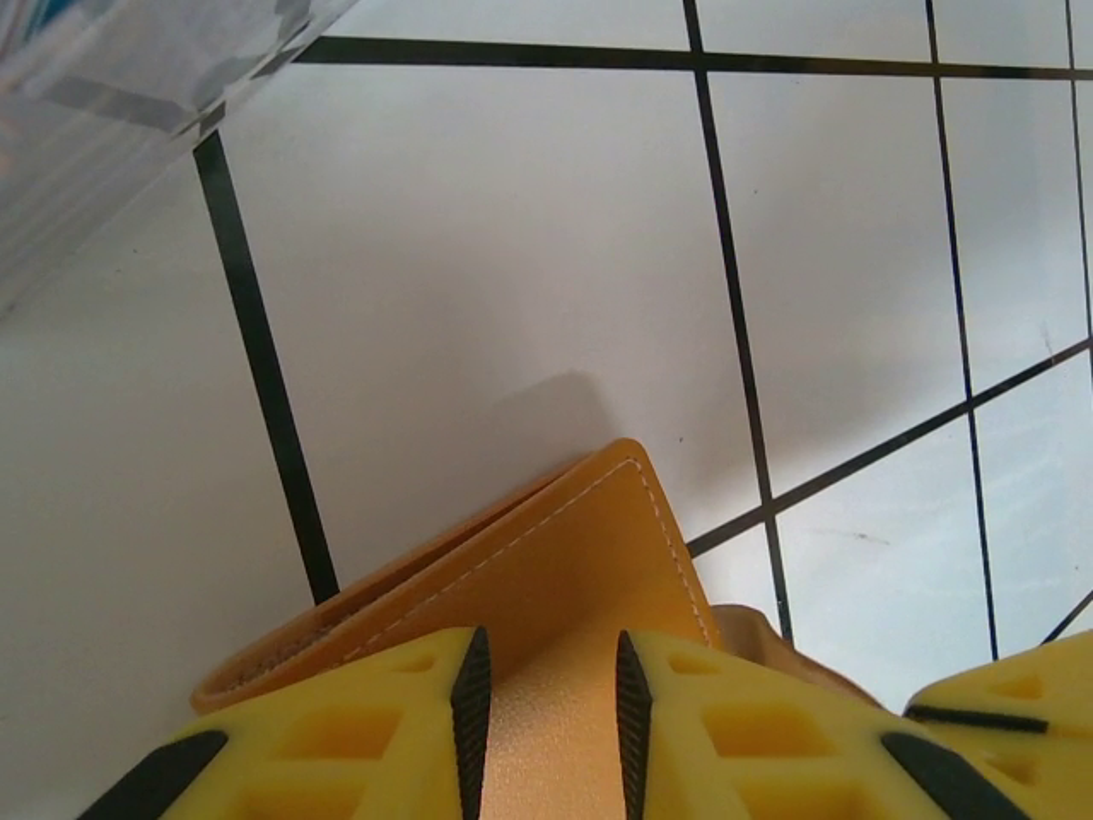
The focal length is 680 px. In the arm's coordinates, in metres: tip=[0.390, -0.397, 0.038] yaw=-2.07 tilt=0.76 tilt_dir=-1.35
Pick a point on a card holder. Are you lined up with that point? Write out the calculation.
Card holder: at (574, 547)
Where the gripper would land if lowered vertically: (511, 639)
Error right in the image: about 0.011 m
Error up in the image: about 0.013 m
Image right, in the arm's axes = (cos(yaw), sin(yaw)) = (cos(-2.07), sin(-2.07)) = (-0.479, -0.878)
Image up, in the arm's axes = (-sin(yaw), cos(yaw)) = (0.878, -0.479)
Move = error right * image right + error up * image up = 0.011 * (-0.479, -0.878) + 0.013 * (0.878, -0.479) = (0.006, -0.016) m
Target = tip + move = (0.390, -0.397) + (0.006, -0.016) = (0.396, -0.413) m
Length of the move = sqrt(0.006^2 + (-0.016)^2) = 0.017 m
Lined up (within 0.02 m)? 0.017 < 0.02, so yes
